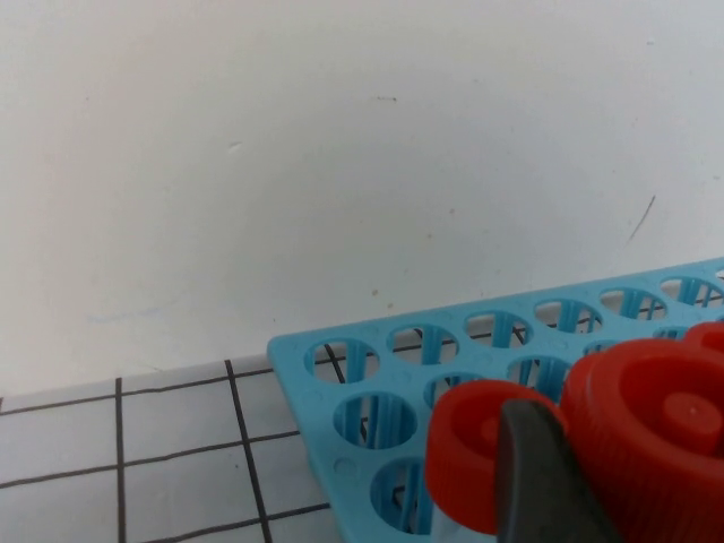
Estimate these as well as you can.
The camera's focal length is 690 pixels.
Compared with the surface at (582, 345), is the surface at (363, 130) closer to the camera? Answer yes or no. no
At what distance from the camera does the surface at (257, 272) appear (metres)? around 0.340 meters
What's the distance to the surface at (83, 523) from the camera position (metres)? around 0.282 meters
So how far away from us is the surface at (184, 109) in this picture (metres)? around 0.292 meters
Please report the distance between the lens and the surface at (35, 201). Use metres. around 0.296 meters
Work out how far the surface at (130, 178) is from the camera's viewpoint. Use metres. around 0.301 meters
